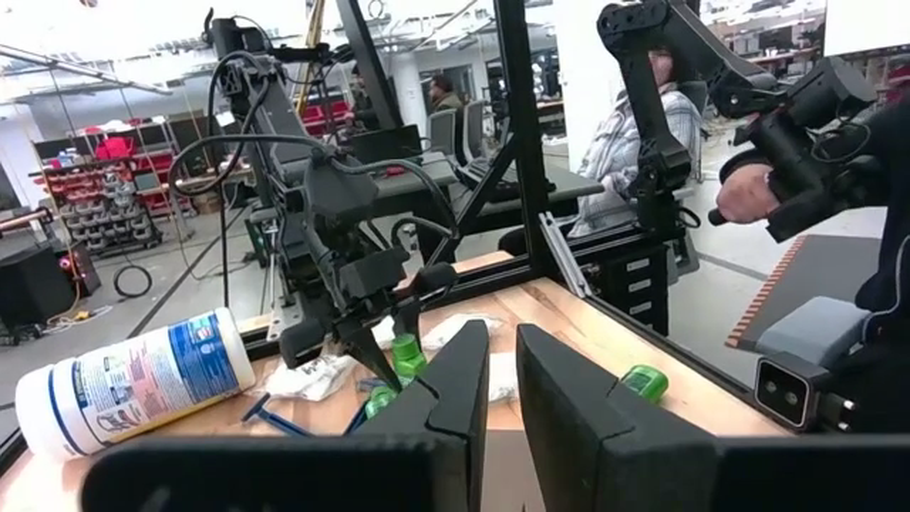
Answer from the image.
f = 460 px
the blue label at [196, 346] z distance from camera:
52.4 cm
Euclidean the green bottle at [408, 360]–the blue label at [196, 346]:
26.9 cm
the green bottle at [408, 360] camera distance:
43.1 cm
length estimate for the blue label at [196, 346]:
9.3 cm
